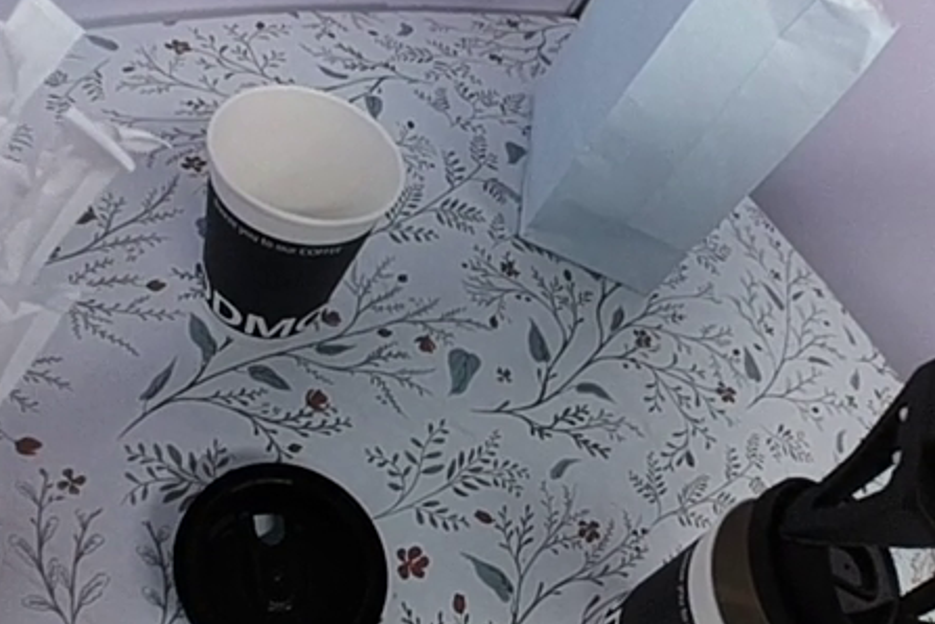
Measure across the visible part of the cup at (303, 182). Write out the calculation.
True size ≈ 11.6 cm
Edge pixels: (299, 331), (307, 88)
Apparent size = √((307 − 299)² + (331 − 88)²) = 243 px
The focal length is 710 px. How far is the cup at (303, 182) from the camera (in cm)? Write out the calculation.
Depth = focal length × true size ÷ apparent size = 710 × 11.6 ÷ 243 = 33.9 cm
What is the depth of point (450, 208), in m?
0.480
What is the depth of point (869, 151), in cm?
67.5
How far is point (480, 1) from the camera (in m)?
0.721
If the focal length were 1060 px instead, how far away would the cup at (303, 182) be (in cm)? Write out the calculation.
Depth = focal length × true size ÷ apparent size = 1060 × 11.6 ÷ 243 = 50.6 cm
